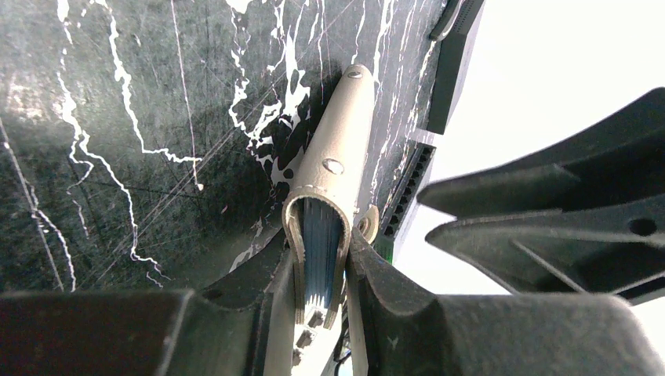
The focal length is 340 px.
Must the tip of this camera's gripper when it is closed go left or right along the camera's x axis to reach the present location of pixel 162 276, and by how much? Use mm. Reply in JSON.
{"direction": "left", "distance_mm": 49}

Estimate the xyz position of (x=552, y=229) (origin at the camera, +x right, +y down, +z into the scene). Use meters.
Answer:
(0.098, 0.017, 0.146)

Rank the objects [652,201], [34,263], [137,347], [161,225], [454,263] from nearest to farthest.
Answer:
[137,347], [34,263], [161,225], [652,201], [454,263]

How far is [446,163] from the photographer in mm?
655

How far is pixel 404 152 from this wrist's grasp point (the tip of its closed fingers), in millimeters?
278

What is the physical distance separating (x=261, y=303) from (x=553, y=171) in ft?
0.524

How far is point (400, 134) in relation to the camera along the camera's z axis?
1.149 ft

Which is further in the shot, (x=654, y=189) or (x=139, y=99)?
(x=654, y=189)

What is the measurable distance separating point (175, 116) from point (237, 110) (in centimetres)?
2.5

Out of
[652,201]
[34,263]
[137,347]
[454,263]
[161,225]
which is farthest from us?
[454,263]

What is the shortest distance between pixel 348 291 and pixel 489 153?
1.897 feet

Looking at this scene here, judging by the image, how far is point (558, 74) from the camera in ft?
1.699

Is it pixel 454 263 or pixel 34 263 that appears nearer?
pixel 34 263

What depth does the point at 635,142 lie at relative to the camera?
0.152 metres

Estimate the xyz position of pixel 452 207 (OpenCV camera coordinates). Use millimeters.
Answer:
(69, 9, 184)

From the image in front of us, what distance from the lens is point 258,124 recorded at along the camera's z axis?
125 millimetres

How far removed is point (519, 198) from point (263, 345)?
0.161 m

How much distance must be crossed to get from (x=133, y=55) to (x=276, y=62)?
56 millimetres

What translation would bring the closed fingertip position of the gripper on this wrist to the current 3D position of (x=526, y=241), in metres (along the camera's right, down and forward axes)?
(0.095, 0.006, 0.006)

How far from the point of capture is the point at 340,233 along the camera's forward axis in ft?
0.378

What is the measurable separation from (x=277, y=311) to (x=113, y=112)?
2.35 inches

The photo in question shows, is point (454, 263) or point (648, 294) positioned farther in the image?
point (454, 263)

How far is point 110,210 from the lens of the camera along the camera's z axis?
0.082 metres

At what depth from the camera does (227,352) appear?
0.048 m

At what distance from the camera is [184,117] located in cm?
9.3

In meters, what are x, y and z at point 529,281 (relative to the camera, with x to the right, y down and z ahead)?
(0.107, 0.047, 0.177)

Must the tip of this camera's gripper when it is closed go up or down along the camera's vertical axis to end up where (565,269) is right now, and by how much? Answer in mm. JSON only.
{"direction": "down", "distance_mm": 20}
